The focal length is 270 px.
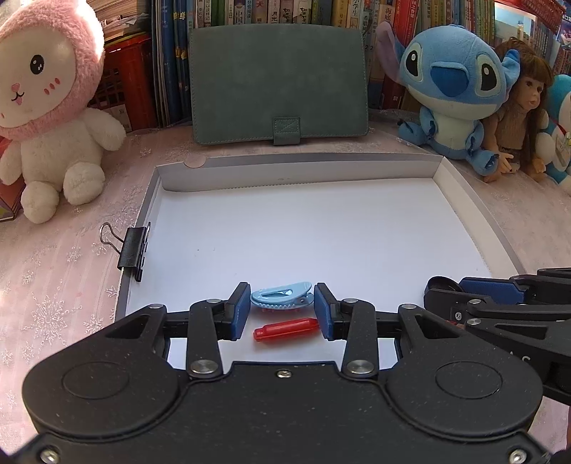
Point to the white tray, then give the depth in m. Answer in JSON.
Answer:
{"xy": [285, 221], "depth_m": 0.222}

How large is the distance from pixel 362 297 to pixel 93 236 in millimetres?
235

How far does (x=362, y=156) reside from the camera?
0.808ft

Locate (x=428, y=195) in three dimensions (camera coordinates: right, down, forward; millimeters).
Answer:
(155, -32, 256)

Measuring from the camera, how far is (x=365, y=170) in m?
0.256

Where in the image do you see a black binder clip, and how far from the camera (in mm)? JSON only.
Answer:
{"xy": [133, 250], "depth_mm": 156}

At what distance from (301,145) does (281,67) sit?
0.099 m

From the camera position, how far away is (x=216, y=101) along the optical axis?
0.275 metres

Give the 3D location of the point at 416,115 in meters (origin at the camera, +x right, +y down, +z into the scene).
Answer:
(0.205, -0.168, 0.350)

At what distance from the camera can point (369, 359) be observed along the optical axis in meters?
0.062

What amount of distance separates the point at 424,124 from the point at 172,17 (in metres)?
0.360

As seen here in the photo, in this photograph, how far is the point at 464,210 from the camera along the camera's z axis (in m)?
0.230

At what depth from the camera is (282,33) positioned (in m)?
0.259

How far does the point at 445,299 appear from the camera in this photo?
14.1 centimetres

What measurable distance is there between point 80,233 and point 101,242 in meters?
0.034

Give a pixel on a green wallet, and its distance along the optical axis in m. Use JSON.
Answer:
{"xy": [278, 82], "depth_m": 0.280}

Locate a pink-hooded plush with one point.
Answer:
(53,106)

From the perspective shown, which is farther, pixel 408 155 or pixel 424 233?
pixel 408 155

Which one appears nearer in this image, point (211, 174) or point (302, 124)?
point (211, 174)

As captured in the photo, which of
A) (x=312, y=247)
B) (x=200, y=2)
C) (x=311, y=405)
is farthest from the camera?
(x=200, y=2)

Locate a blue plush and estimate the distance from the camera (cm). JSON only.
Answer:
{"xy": [456, 89], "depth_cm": 23.0}

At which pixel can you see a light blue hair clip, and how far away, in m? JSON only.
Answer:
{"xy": [281, 294], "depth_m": 0.164}

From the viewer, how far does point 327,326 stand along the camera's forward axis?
0.334ft
